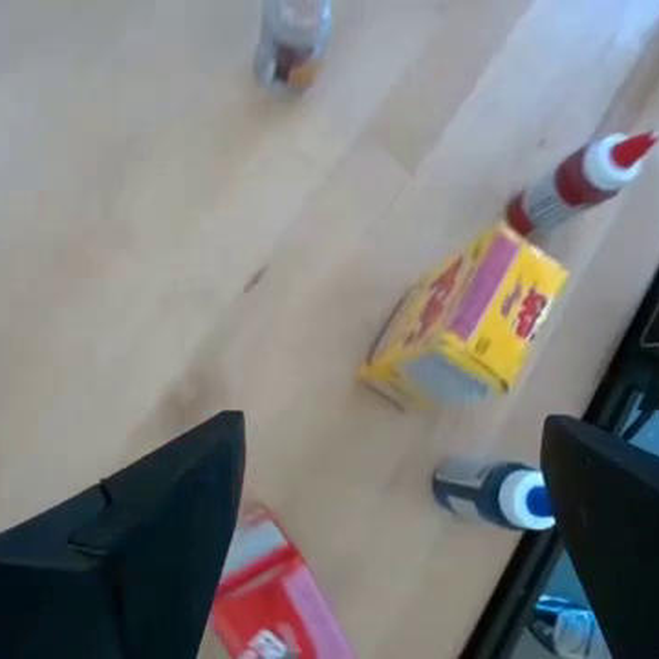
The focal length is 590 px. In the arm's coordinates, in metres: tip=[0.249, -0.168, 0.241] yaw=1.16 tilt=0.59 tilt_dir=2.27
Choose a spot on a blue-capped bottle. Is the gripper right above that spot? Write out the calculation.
Blue-capped bottle: pixel (491, 491)
Where the gripper would land: (233, 440)
Gap right in the image ≈ 0.120 m
Gap up in the image ≈ -0.026 m
Image right, in the arm's axes = (cos(yaw), sin(yaw)) = (cos(1.16), sin(1.16)) = (0.399, 0.917)
Image up, in the arm's axes = (-sin(yaw), cos(yaw)) = (-0.917, 0.399)
Move = gap right × image right + gap up × image up = 0.120 × (0.399, 0.917) + (-0.026) × (-0.917, 0.399) = (0.072, 0.100) m
Goal = tip + move = (0.249, -0.168) + (0.072, 0.100) = (0.321, -0.068) m
Distance to move = √(0.072² + 0.100²) = 0.123 m
Lined up (within 0.02 m)? 0.123 ≥ 0.02, so no
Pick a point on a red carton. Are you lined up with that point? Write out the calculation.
Red carton: pixel (271, 621)
Where the gripper would land: (233, 440)
Gap right in the image ≈ 0.002 m
Gap up in the image ≈ -0.067 m
Image right, in the arm's axes = (cos(yaw), sin(yaw)) = (cos(1.16), sin(1.16)) = (0.399, 0.917)
Image up, in the arm's axes = (-sin(yaw), cos(yaw)) = (-0.917, 0.399)
Move = gap right × image right + gap up × image up = 0.002 × (0.399, 0.917) + (-0.067) × (-0.917, 0.399) = (0.062, -0.025) m
Goal = tip + move = (0.249, -0.168) + (0.062, -0.025) = (0.311, -0.193) m
Distance to move = √(0.062² + (-0.025)²) = 0.067 m
Lined up (within 0.02 m)? 0.067 ≥ 0.02, so no
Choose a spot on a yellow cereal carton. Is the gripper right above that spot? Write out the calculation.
Yellow cereal carton: pixel (451, 348)
Where the gripper would land: (233, 440)
Gap right in the image ≈ 0.077 m
Gap up in the image ≈ 0.039 m
Image right, in the arm's axes = (cos(yaw), sin(yaw)) = (cos(1.16), sin(1.16)) = (0.399, 0.917)
Image up, in the arm's axes = (-sin(yaw), cos(yaw)) = (-0.917, 0.399)
Move = gap right × image right + gap up × image up = 0.077 × (0.399, 0.917) + 0.039 × (-0.917, 0.399) = (-0.005, 0.086) m
Goal = tip + move = (0.249, -0.168) + (-0.005, 0.086) = (0.244, -0.082) m
Distance to move = √((-0.005)² + 0.086²) = 0.086 m
Lined up (within 0.02 m)? 0.086 ≥ 0.02, so no
